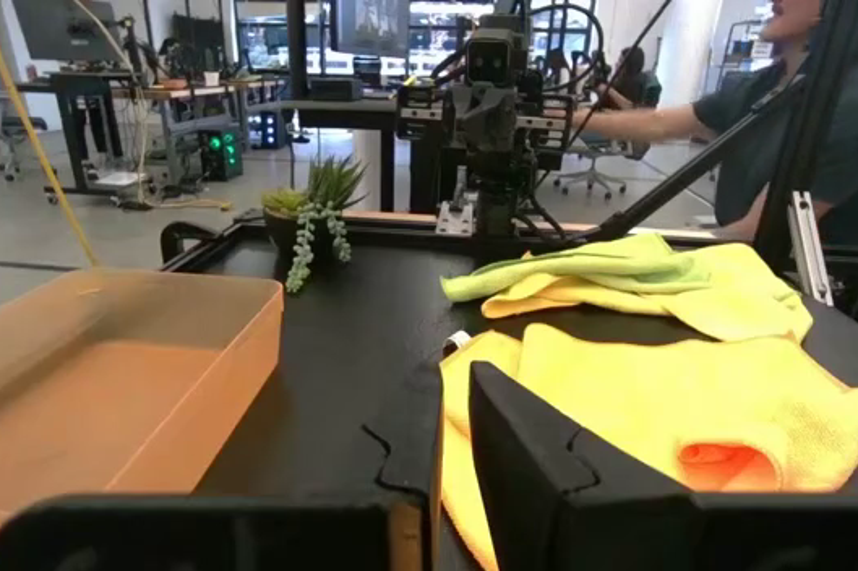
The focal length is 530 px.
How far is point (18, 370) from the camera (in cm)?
39.0
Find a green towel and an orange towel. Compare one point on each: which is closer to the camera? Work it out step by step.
Green towel: at (633, 265), depth ≈ 55.5 cm
Orange towel: at (698, 435), depth ≈ 31.8 cm
Compare the depths: 31.8 < 55.5
Answer: orange towel
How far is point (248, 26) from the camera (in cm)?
448.0
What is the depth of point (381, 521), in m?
0.035
